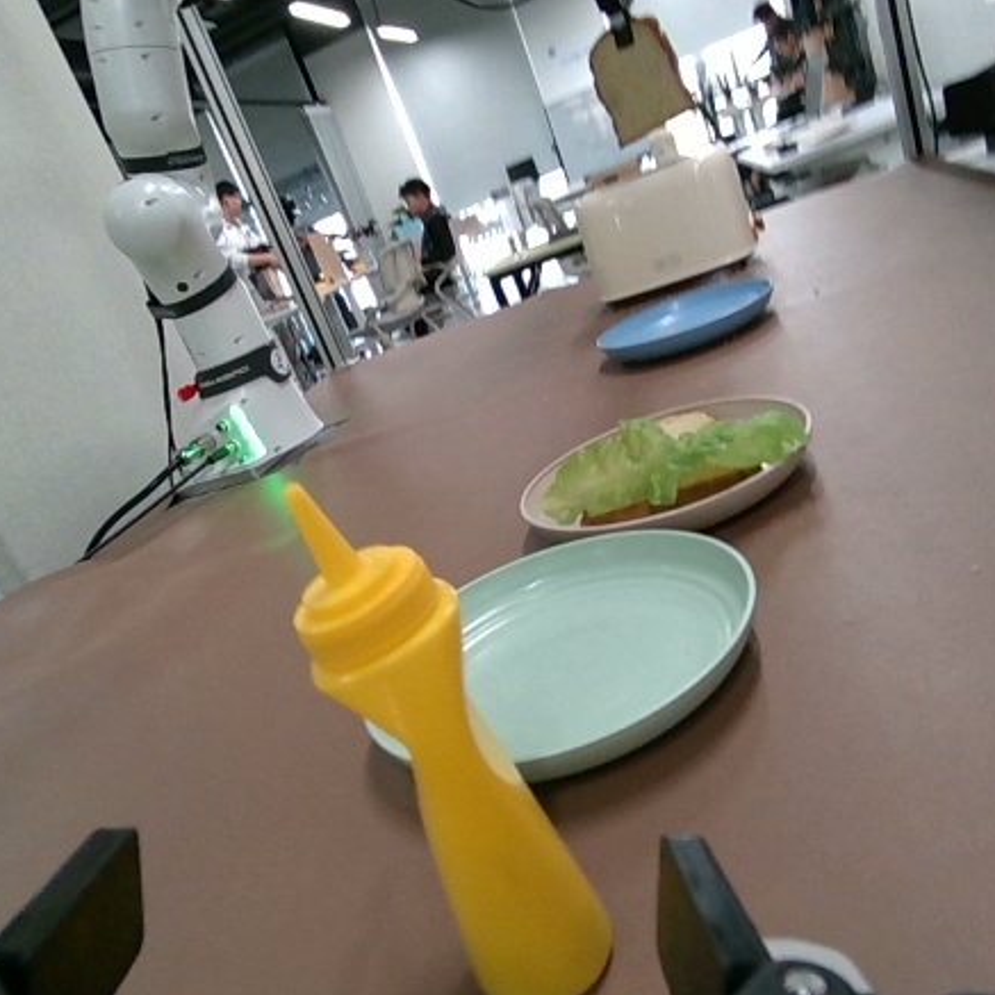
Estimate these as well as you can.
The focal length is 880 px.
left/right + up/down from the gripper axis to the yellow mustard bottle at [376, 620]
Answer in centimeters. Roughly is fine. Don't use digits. Left one centimetre, up three centimetres.
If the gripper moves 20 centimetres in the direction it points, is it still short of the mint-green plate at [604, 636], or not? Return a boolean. True
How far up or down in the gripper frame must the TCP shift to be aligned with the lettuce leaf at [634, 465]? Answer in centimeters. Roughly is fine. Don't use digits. Up six centimetres.
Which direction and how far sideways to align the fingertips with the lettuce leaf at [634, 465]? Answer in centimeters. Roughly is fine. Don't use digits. Right twelve centimetres.
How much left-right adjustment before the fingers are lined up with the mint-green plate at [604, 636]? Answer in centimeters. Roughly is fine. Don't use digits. Right eight centimetres.
